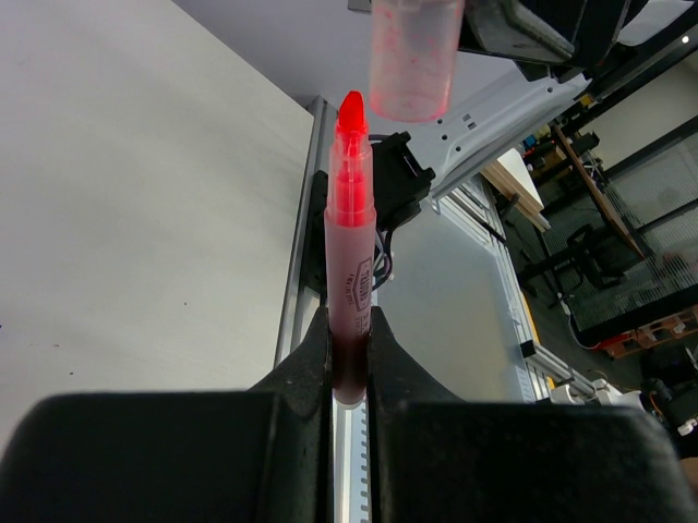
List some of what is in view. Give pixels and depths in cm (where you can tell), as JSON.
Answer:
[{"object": "red pen", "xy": [351, 218], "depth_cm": 8.3}, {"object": "pinkish cap", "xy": [414, 60]}]

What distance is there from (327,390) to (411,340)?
1.565 feet

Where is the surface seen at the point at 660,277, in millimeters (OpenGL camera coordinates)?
(2800, -127, -3877)

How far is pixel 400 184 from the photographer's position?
0.44 m

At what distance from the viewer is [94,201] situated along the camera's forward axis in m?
0.34

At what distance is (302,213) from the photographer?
527mm

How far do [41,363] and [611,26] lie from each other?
0.32m

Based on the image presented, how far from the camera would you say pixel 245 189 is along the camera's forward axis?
1.569 ft

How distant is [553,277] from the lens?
431.4cm

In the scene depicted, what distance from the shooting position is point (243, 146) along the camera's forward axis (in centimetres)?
51.4

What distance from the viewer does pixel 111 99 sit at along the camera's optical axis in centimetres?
40.3

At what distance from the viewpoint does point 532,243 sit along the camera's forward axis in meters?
4.44

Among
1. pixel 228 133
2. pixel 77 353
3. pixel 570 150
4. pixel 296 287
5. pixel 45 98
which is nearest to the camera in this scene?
pixel 77 353

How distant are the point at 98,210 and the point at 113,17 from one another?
0.27 m

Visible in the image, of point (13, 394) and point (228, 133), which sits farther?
point (228, 133)

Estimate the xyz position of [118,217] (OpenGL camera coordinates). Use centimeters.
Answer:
(-19.4, 3.8, -34.7)

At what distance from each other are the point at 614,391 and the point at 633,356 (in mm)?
4566

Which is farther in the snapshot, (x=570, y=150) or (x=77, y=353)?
(x=570, y=150)
